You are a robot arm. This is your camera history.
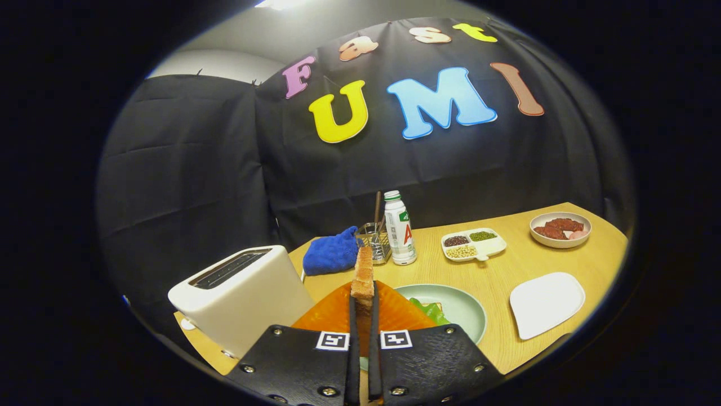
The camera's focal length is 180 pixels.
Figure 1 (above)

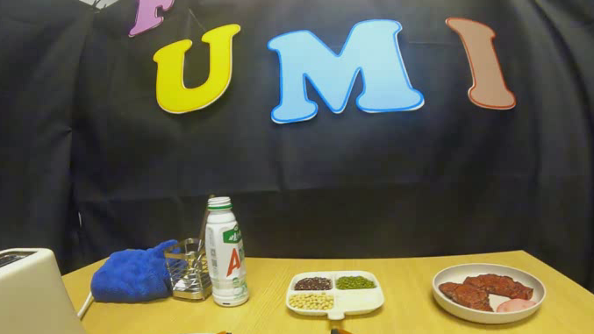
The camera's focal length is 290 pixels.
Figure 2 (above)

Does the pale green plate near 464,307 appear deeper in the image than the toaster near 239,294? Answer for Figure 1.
yes
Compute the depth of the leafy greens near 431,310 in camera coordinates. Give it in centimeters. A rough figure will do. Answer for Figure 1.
20
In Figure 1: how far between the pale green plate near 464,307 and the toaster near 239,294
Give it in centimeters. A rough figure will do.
31
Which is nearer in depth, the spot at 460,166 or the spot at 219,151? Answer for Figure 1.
spot at 460,166
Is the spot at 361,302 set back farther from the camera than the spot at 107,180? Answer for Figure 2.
no
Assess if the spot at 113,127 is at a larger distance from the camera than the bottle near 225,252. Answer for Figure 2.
yes
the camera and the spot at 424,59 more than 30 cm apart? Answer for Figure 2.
yes
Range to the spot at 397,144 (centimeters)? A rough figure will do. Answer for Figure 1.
62
